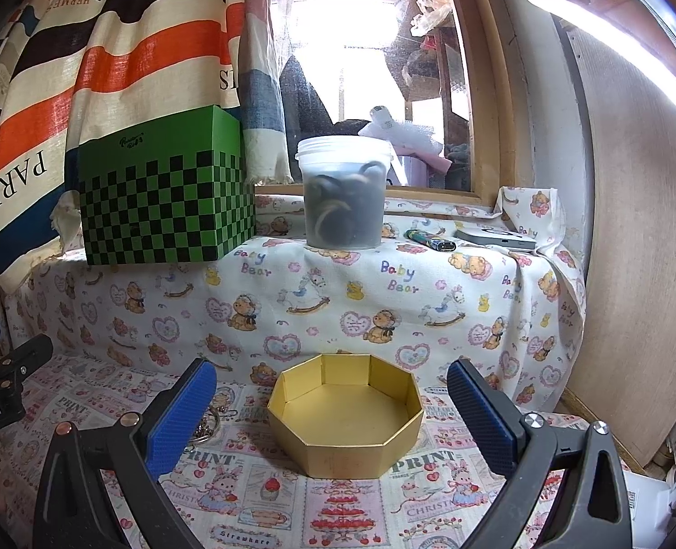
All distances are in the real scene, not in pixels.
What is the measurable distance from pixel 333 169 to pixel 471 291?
0.561 feet

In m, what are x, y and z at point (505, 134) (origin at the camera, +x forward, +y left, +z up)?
(0.340, -0.265, 0.223)

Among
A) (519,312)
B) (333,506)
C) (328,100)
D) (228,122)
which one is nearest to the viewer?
(333,506)

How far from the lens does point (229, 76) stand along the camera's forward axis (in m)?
0.30

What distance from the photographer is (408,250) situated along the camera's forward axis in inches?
10.17

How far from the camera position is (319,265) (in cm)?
24.2

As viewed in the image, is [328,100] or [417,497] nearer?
[417,497]

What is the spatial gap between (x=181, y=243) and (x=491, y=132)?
45.9 cm

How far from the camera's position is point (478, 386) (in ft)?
0.27

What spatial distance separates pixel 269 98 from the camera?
0.23m

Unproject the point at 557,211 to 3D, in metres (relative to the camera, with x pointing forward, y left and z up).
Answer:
(0.259, -0.272, 0.080)

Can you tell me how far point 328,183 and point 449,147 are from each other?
323mm

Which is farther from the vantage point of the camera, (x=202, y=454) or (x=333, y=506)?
(x=202, y=454)

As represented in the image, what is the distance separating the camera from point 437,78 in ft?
1.36

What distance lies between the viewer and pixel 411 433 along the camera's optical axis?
0.583 feet

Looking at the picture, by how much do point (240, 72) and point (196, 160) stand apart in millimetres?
123

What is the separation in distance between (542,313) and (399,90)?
0.47 metres

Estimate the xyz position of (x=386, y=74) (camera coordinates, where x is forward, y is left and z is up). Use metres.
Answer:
(0.448, -0.099, 0.404)

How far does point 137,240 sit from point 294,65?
54.4 cm

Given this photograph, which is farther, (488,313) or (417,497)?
(488,313)

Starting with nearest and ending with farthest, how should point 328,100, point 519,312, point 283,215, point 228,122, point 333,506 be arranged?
1. point 333,506
2. point 228,122
3. point 519,312
4. point 283,215
5. point 328,100

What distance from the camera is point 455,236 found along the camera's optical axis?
33.0 cm

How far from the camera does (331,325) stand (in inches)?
10.20
